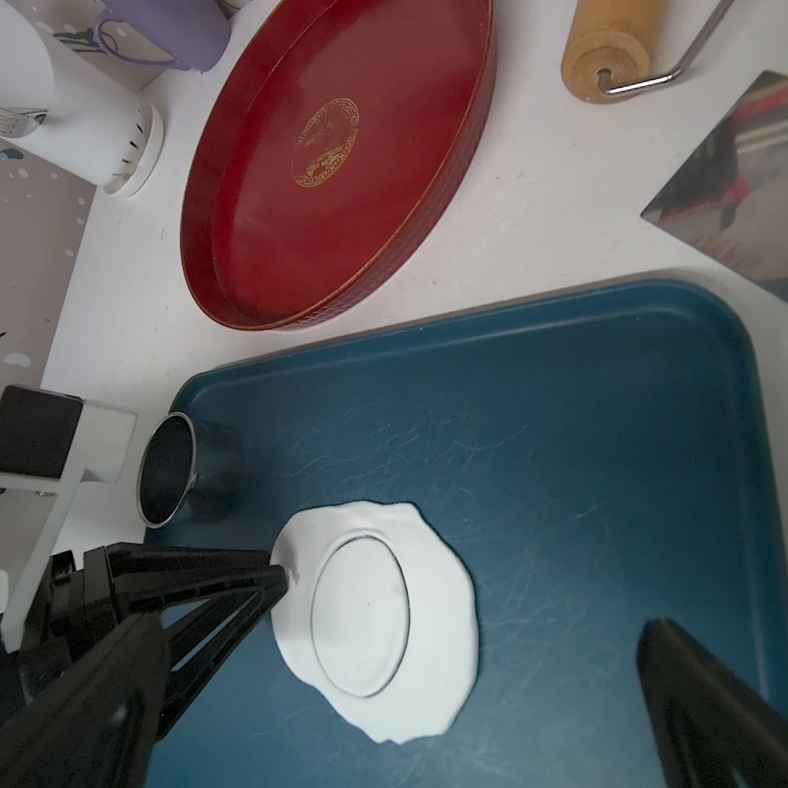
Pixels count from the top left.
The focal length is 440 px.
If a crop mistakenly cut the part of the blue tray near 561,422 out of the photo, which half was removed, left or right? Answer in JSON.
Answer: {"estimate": "right"}
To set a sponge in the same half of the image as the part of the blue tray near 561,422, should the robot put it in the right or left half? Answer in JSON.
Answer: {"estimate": "right"}
